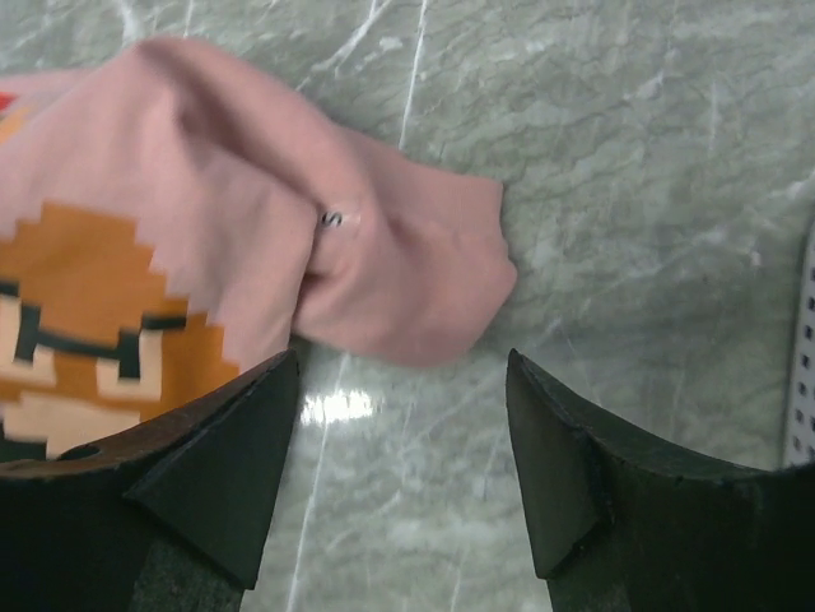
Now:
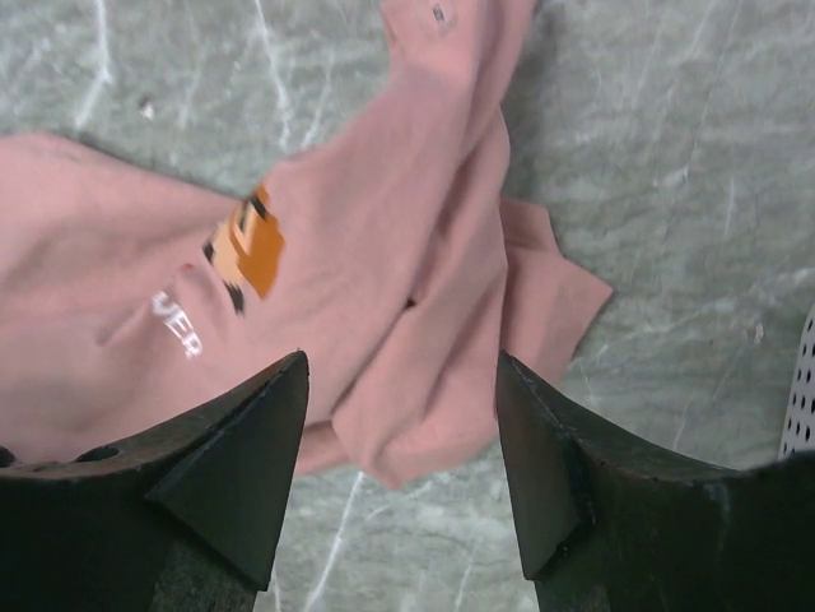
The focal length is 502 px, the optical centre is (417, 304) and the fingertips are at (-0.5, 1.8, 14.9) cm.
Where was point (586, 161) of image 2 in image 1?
[542, 75]
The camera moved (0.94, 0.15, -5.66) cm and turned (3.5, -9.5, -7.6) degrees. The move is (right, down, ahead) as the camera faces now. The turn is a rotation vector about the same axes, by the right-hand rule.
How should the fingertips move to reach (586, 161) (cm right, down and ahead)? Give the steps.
In image 1: (542, 75)
Lens distortion: small
With the camera's turn undone = (542, 75) rotated by (-3.5, 9.5, 7.6) degrees = (659, 123)
Parallax in x = 659 − 586 = 73 px
Pixels from centre = 659 − 417 = 242 px
Depth = (focal length × move right − pixels from centre × move ahead) / parallax = (502 × 0.94 − 242 × (-5.66)) / 73 = (471.88 − (-1369.72)) / 73 = 1841.6 / 73 = 25.2 cm
Right of the camera = (x − centre x) × depth / focal length = (586 − 417) × 25.2 / 502 = 8.5 cm
Down from the camera = (y − centre y) × depth / focal length = (161 − 304) × 25.2 / 502 = -7.2 cm
Offset = (right, down, depth) − fingertips = (8.5, -7.2, 25.2) − (-0.5, 1.8, 14.9) = (9.0, -9.0, 10.3) cm
Would closing now pinch that exact spot? no
